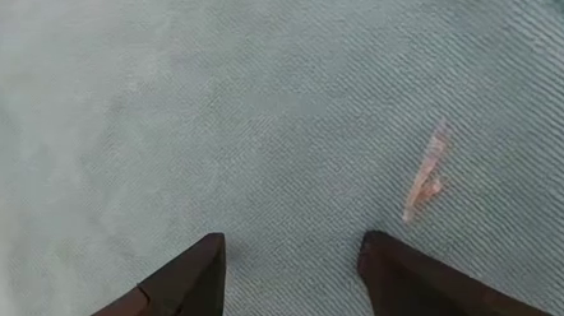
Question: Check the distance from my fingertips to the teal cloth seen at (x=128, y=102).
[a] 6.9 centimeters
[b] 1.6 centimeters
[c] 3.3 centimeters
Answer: [a]

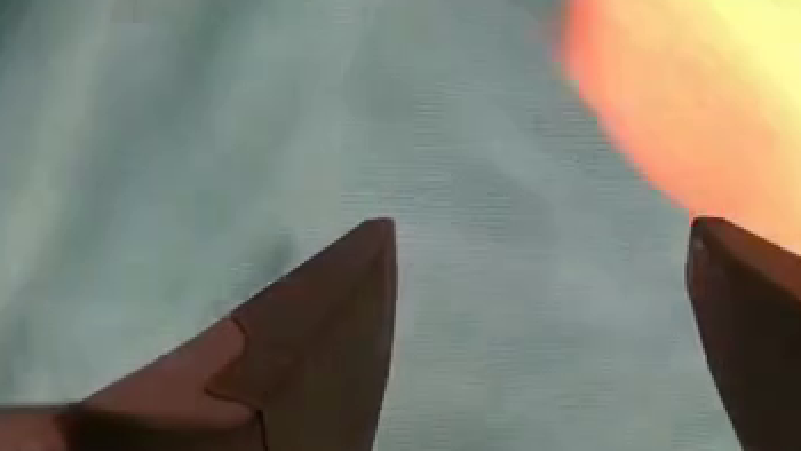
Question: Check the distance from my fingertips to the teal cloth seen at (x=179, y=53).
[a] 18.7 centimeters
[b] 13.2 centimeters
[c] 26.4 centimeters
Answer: [b]

